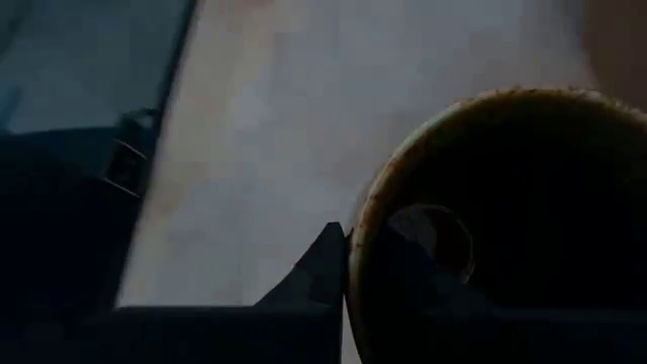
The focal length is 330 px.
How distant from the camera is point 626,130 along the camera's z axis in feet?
0.294

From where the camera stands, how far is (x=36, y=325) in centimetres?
28.6

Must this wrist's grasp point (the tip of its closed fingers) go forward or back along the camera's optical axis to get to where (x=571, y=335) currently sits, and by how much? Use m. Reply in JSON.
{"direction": "back", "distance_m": 0.076}

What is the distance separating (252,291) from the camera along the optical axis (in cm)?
26.2

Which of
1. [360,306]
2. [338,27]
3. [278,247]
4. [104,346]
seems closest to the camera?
[104,346]

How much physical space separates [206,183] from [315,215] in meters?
0.120

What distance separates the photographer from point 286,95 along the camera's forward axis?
0.366 meters

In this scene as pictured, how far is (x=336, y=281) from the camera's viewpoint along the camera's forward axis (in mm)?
67

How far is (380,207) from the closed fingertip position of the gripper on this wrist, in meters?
0.022

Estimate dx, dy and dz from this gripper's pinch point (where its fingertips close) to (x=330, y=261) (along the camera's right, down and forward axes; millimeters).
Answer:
(-9, 0, -33)

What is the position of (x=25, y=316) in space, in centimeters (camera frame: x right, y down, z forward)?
(-26.8, 12.0, 29.1)

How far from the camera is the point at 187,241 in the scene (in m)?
0.297

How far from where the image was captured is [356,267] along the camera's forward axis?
0.078 metres

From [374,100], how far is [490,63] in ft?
0.407

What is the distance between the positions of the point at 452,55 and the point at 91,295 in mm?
423

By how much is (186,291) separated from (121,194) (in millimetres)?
110

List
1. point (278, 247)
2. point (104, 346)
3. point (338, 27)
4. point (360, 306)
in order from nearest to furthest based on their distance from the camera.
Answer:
point (104, 346), point (360, 306), point (278, 247), point (338, 27)

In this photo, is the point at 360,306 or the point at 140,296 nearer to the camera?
the point at 360,306

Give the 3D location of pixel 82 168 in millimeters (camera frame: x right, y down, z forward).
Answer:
(-230, -14, 309)

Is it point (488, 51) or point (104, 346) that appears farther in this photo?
point (488, 51)

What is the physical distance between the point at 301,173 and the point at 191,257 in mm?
123

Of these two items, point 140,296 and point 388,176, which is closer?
point 388,176

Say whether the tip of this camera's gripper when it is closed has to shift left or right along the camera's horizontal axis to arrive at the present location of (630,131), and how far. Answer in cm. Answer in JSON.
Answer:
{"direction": "right", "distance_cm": 7.4}

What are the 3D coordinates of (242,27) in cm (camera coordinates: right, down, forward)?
(-11.4, -21.6, 45.3)

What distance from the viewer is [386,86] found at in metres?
0.344

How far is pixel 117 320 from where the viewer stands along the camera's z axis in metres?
0.033

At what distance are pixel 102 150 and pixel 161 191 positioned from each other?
0.065 metres
